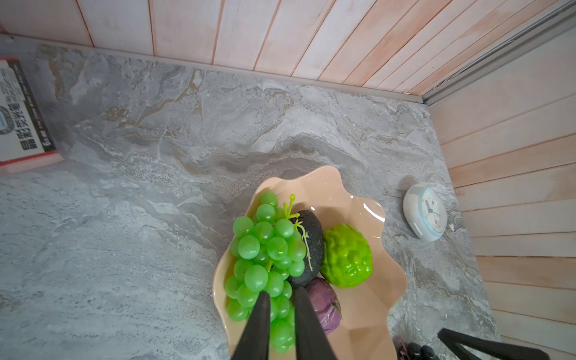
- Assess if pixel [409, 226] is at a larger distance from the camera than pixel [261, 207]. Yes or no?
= Yes
